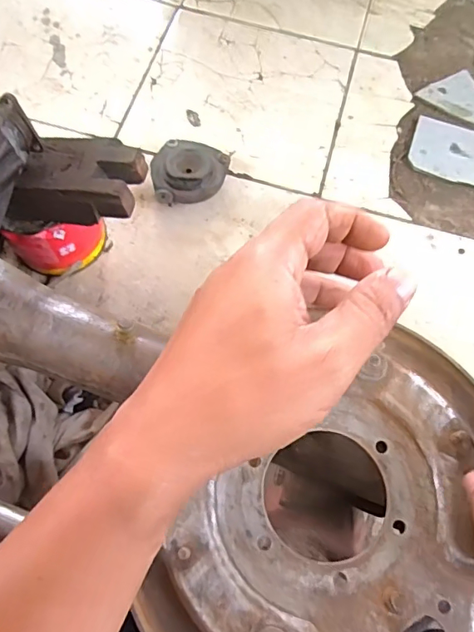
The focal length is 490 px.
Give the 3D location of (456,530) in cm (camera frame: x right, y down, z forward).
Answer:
(15.7, 15.4, 35.1)

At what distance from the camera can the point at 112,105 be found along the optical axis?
0.953 meters

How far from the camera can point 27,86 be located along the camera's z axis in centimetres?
94.9

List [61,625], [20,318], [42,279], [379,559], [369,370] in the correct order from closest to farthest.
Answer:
[61,625], [379,559], [369,370], [20,318], [42,279]

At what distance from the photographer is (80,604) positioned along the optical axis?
16.7 cm

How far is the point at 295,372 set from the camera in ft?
0.581

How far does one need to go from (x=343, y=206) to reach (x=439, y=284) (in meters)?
0.708

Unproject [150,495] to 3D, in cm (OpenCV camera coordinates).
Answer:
(-3.0, 6.2, 16.8)

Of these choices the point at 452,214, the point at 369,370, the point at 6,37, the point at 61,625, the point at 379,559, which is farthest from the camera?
the point at 6,37

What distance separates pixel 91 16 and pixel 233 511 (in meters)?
1.075

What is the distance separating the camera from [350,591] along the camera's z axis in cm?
33.8

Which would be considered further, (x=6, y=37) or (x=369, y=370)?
(x=6, y=37)

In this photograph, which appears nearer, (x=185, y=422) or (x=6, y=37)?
(x=185, y=422)

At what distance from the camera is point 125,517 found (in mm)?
167

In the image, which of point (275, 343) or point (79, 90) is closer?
point (275, 343)

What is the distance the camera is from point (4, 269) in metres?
0.450

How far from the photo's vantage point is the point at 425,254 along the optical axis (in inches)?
34.25

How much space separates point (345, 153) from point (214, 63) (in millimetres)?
331

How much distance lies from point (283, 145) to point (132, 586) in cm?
87.8

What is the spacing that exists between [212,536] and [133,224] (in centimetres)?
61.6

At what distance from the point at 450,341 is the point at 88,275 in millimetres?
619

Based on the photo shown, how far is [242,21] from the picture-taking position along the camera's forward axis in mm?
1053

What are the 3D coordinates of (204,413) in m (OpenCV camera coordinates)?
(-0.011, 0.035, 0.174)
